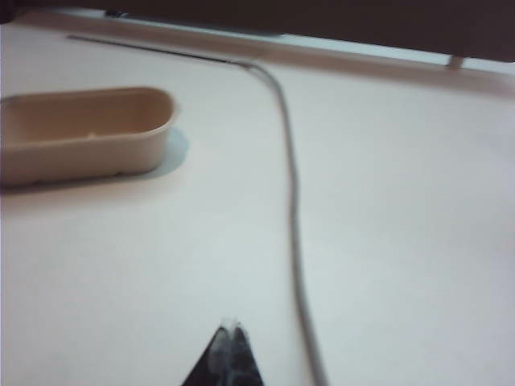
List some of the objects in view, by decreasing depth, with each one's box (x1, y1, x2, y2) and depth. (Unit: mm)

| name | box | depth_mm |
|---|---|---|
| beige plastic tray | [0, 88, 176, 186] | 402 |
| gray cable | [68, 35, 328, 386] | 241 |

